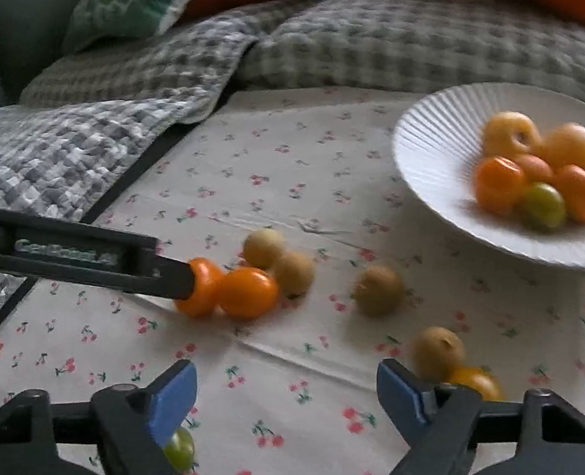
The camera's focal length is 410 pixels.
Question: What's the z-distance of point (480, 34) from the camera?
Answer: About 36.6 cm.

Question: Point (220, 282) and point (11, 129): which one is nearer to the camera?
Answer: Point (220, 282).

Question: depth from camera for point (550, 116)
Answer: About 29.5 cm.

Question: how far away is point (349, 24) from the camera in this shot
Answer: About 42.3 cm.

